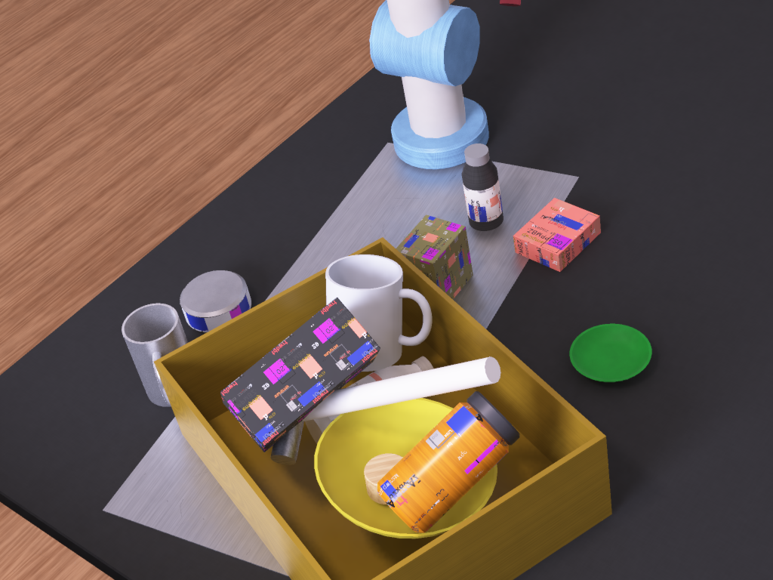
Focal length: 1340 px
The width of the bottle at pixel (481,189) is 0.04 m.
In reality, the box at pixel (557,234) is 0.09 m wide.
